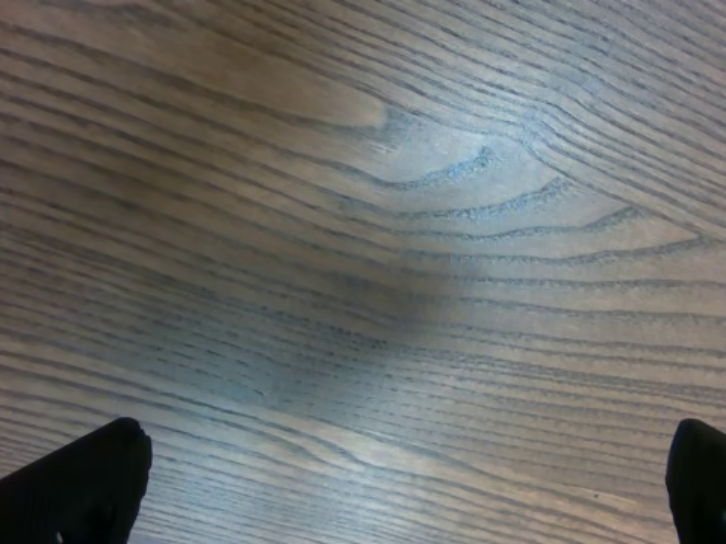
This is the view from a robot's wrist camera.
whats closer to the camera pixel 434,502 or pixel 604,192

Pixel 604,192 is closest.

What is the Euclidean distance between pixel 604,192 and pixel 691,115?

4.3 cm or so.

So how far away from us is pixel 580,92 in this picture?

Close to 16.9 cm.

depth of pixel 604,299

19.0 cm, roughly.

